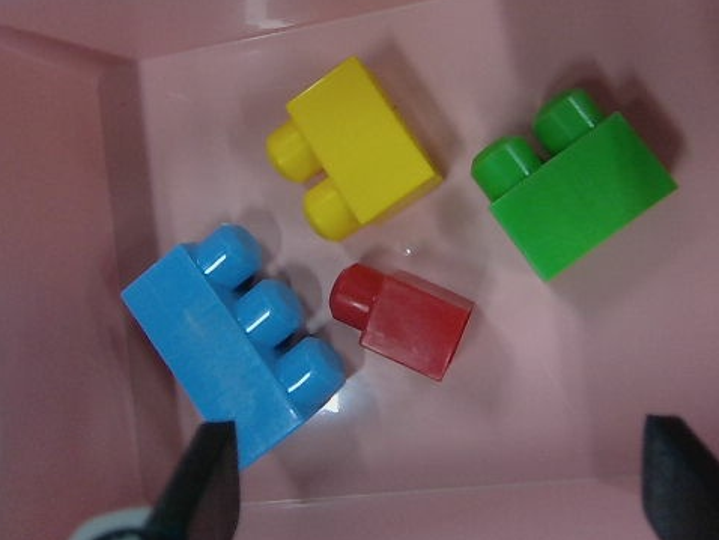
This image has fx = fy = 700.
(1) Not the length, the width: how wide is the blue brick at (220, 342) (centimeters)? Tell me briefly.
Solution: The real width of the blue brick at (220, 342) is roughly 6.1 cm.
(2) Roughly how far is the block at (343, 131) from the blue brick at (220, 342) in the actual scene (centimeters)? Tell me briefly.
Solution: distance from the block at (343, 131) to the blue brick at (220, 342) is roughly 10.5 cm
(3) Give me the depth of the block at (343, 131). I need it in centimeters. Tell me briefly.
Solution: The block at (343, 131) appears at a camera distance of 29.6 cm.
(4) The blue brick at (220, 342), length end to end (centimeters)? Tell me briefly.
Solution: The true length of the blue brick at (220, 342), not its pixel size, is 9.3 cm.
